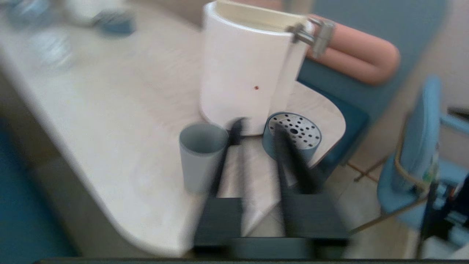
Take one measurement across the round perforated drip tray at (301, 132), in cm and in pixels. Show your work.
Physical size ≈ 11.8 cm
Endpoints: (270, 116), (319, 142)
Apparent size = √((319 − 270)² + (142 − 116)²) = 55 px
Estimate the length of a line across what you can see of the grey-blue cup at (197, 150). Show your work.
Physical size ≈ 11.1 cm
Endpoints: (184, 184), (209, 124)
Apparent size = √((209 − 184)² + (184 − 124)²) = 65 px
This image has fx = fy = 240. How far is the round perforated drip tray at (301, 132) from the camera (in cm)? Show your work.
Depth = focal length × physical size ÷ apparent size = 240 × 11.8 ÷ 55 = 51.5 cm
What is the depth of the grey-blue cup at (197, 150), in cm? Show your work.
Depth = focal length × physical size ÷ apparent size = 240 × 11.1 ÷ 65 = 41.0 cm
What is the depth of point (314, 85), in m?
1.438
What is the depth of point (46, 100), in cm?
54.6
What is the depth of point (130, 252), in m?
1.001
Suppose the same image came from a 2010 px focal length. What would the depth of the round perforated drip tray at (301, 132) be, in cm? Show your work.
Depth = focal length × physical size ÷ apparent size = 2010 × 11.8 ÷ 55 = 431.2 cm
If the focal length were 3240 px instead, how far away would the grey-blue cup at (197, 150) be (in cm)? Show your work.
Depth = focal length × physical size ÷ apparent size = 3240 × 11.1 ÷ 65 = 553.3 cm
